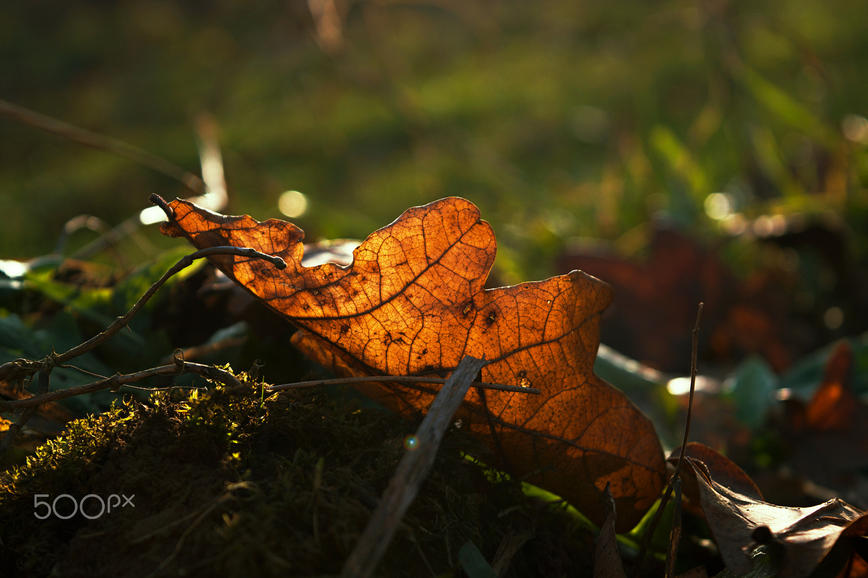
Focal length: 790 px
From end to end, how long is the fallen dried leaf @ (451, 322) in millimetres? Tell me briefly. Answer: Around 107mm long.
